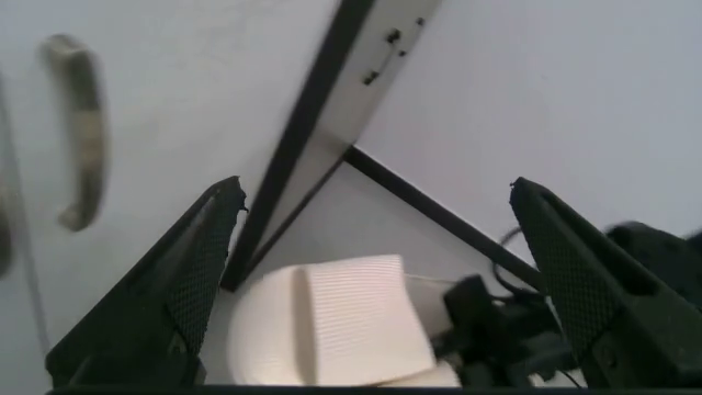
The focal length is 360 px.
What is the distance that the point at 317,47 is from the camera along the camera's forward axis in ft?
1.148

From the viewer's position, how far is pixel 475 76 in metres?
0.774

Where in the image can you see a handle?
(76, 131)

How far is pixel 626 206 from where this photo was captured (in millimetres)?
802

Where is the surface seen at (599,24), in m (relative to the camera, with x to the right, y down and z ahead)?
(0.474, -0.332, 0.671)

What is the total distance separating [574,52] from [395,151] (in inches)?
16.87

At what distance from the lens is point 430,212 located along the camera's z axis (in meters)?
0.971

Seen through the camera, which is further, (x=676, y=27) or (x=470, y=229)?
(x=470, y=229)

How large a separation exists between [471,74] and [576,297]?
0.775 metres

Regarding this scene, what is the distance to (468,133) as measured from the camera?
83.6cm

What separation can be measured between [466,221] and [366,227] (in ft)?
0.913

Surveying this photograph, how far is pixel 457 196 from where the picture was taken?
3.019 feet

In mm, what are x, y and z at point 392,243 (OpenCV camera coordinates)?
(106, 105, 884)

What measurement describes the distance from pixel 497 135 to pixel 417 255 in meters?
0.340

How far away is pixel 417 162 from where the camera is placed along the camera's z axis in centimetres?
91.7

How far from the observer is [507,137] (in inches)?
31.96

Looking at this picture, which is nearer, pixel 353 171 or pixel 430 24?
pixel 430 24
